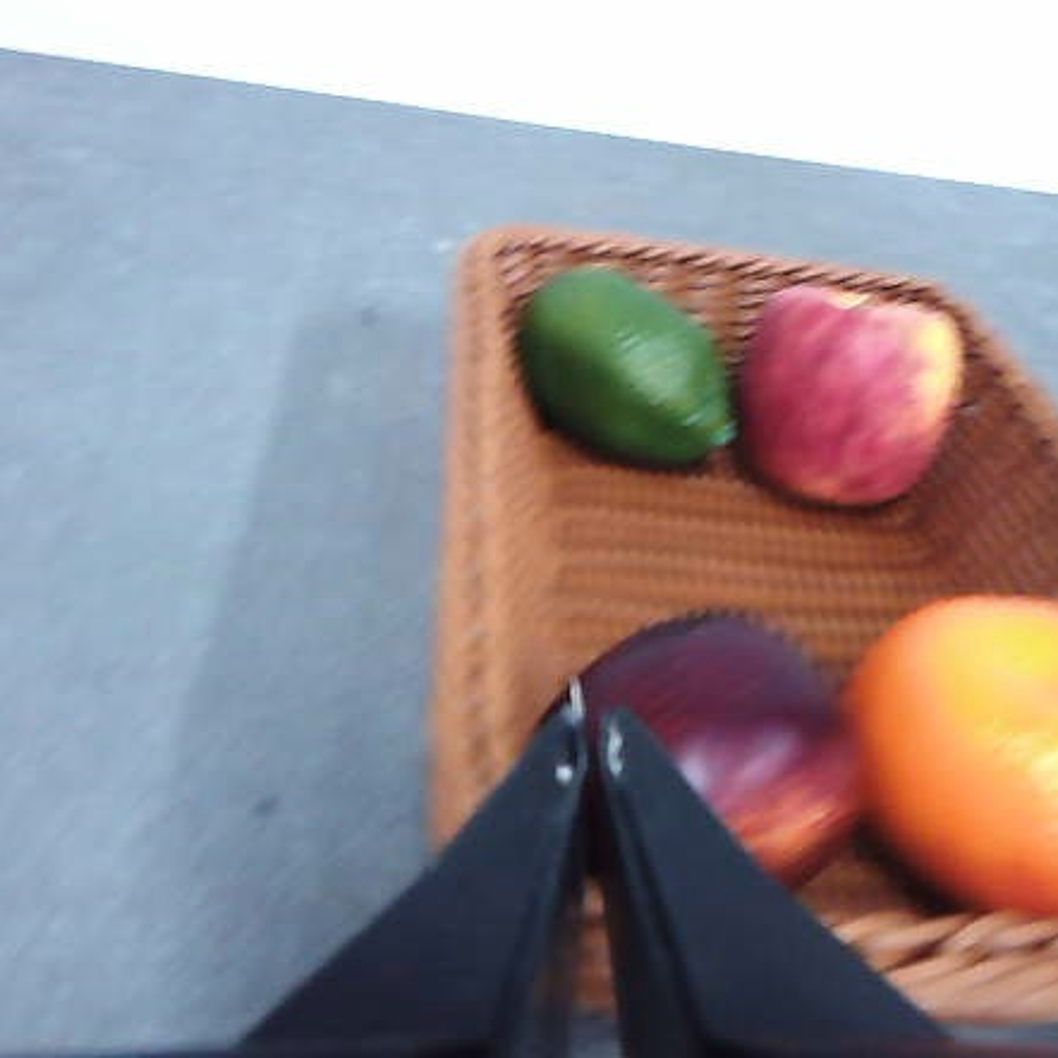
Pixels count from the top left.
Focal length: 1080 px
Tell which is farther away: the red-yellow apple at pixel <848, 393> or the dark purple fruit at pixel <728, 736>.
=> red-yellow apple
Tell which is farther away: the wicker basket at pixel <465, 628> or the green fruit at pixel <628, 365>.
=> green fruit
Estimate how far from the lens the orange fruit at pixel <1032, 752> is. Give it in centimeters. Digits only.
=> 22.0
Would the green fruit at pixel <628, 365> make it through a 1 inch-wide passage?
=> No.
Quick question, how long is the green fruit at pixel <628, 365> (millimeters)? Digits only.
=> 85
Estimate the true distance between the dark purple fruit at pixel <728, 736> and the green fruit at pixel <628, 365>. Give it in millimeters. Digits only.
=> 168
